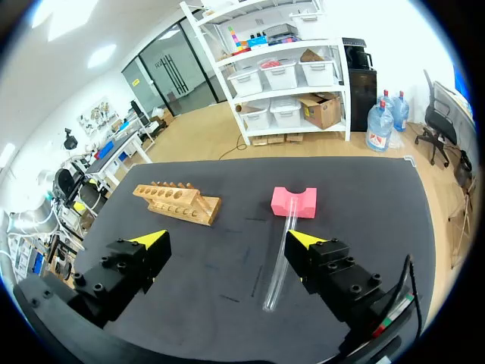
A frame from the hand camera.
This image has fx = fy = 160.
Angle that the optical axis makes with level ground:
44 degrees
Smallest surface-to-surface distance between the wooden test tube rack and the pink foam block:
12.4 cm
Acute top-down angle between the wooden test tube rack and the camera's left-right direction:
14 degrees
